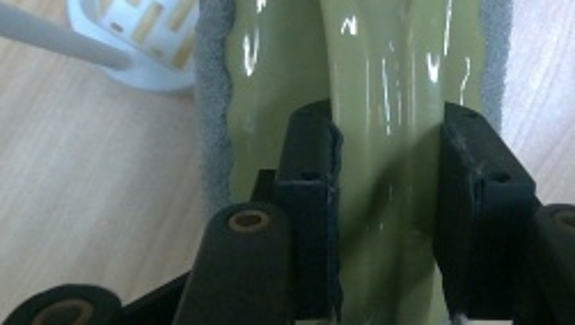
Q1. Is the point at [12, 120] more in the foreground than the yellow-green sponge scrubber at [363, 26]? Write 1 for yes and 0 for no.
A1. 0

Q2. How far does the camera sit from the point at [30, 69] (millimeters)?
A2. 213 millimeters

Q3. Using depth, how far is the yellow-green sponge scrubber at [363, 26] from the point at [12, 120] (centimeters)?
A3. 17.8 centimeters

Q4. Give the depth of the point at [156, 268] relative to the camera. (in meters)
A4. 0.218 meters

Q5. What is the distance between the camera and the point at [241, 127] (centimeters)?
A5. 11.9 centimeters

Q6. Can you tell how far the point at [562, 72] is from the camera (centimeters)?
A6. 19.8 centimeters

